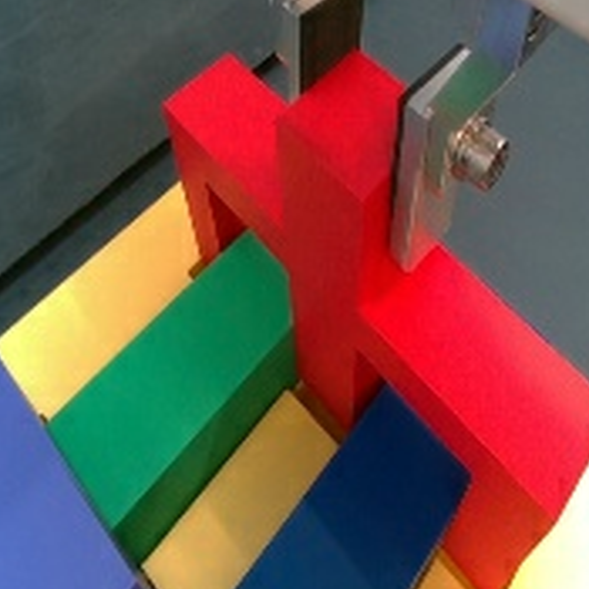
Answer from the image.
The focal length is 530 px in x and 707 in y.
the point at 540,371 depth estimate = 132 millimeters
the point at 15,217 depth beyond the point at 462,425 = 173 millimeters
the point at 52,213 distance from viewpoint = 311 millimeters
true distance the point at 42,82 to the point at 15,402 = 192 millimeters
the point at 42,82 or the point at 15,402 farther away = The point at 42,82
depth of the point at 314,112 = 131 millimeters
